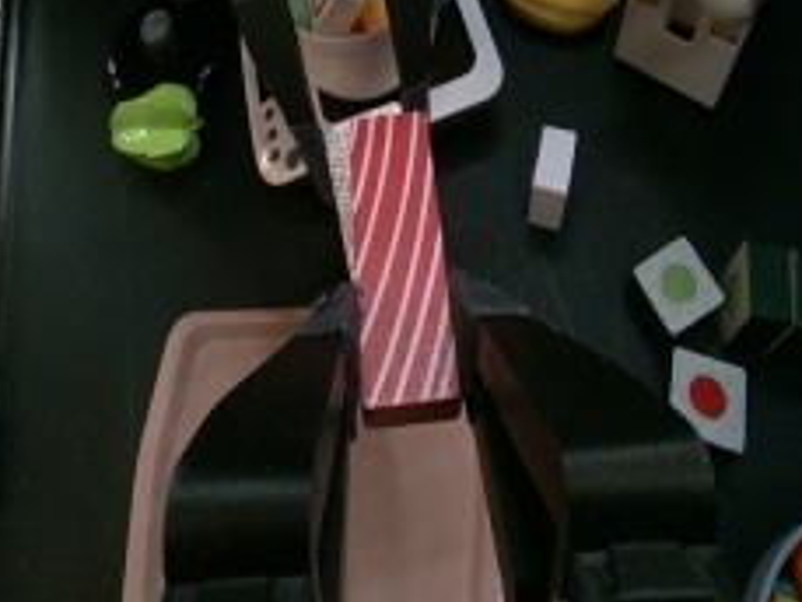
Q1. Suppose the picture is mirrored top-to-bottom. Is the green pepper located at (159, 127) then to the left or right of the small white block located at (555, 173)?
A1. Left

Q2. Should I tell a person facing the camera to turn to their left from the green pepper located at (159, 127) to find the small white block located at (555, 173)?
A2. Yes

